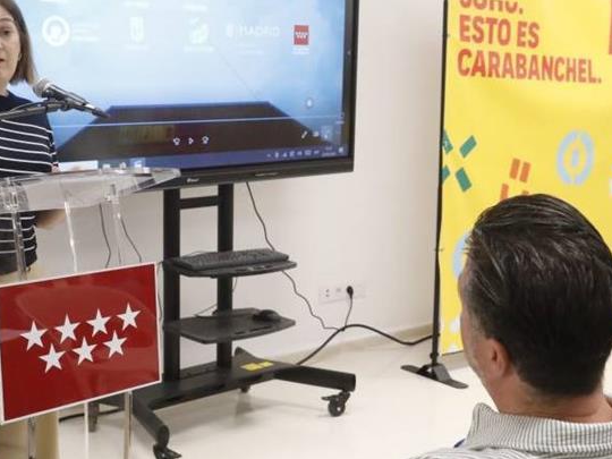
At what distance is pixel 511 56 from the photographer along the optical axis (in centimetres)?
441

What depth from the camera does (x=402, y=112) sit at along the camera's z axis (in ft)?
15.5

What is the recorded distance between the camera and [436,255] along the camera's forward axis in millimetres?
4299

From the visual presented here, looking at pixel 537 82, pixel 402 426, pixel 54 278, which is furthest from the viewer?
pixel 537 82

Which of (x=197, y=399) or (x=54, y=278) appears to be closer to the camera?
(x=54, y=278)

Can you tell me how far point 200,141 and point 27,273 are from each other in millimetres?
1586

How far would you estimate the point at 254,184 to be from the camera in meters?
4.34

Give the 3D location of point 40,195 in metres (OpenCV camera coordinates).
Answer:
(-0.49, -0.06, 1.95)

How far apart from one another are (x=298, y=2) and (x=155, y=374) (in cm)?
216

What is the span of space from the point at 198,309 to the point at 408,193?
121 centimetres

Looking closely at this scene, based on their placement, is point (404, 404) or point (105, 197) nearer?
point (105, 197)

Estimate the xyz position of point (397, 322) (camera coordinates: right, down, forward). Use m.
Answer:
(0.45, 0.46, 4.98)

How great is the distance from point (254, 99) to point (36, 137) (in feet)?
4.54

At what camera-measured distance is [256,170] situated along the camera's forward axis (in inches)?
150

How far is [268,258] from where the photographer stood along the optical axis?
3765 millimetres

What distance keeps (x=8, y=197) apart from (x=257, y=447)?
1943 mm

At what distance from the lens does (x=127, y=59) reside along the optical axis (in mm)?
3439

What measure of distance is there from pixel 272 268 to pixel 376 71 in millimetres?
1310

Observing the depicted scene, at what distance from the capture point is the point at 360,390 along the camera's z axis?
14.0 ft

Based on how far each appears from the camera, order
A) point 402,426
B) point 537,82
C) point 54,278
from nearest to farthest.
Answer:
point 54,278
point 402,426
point 537,82

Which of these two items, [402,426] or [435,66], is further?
[435,66]

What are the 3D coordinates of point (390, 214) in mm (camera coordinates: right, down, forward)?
(404, -71, 4817)

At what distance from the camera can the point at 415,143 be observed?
4.82m
